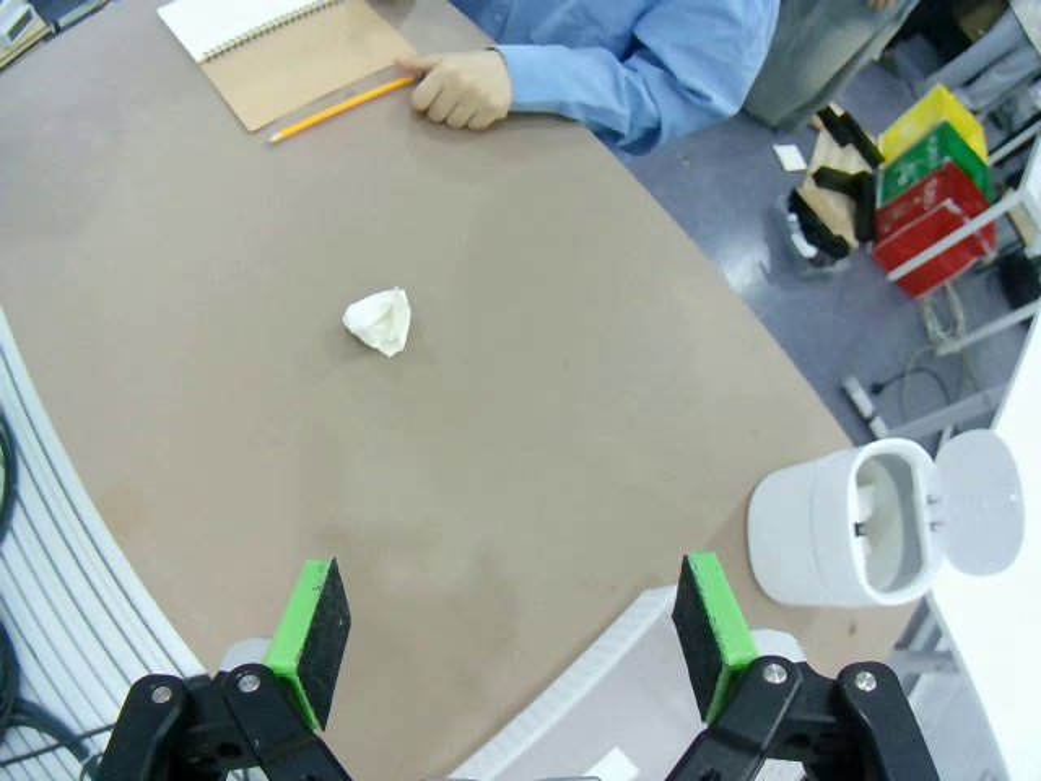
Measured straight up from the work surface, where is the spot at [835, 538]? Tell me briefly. It's 0.119 m up.
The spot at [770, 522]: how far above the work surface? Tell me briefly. Its height is 0.041 m.
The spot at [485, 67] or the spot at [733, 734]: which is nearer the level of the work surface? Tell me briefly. It's the spot at [485, 67].
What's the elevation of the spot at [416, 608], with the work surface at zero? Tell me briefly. Its height is 0.000 m.
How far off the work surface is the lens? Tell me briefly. It's 0.459 m up.
